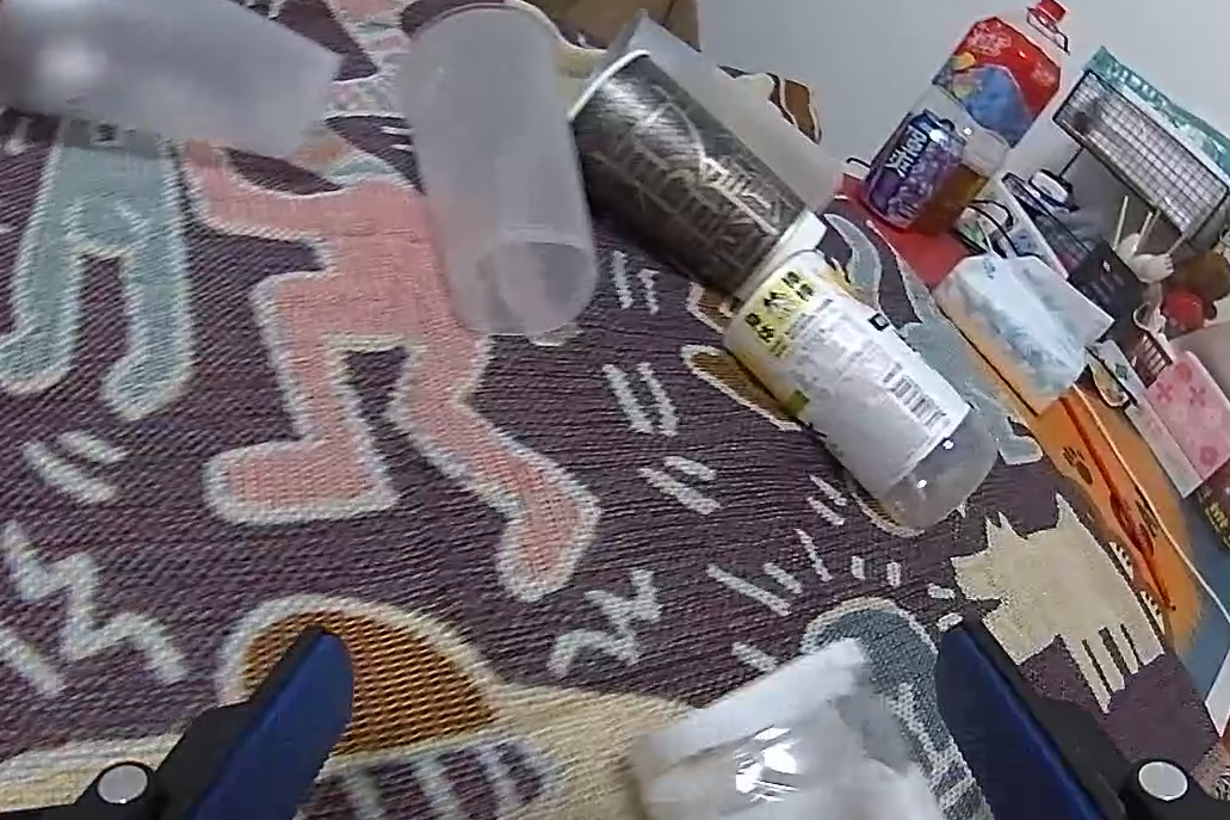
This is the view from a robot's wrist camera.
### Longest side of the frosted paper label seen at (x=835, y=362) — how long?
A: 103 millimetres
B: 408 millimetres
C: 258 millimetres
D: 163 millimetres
A: 103 millimetres

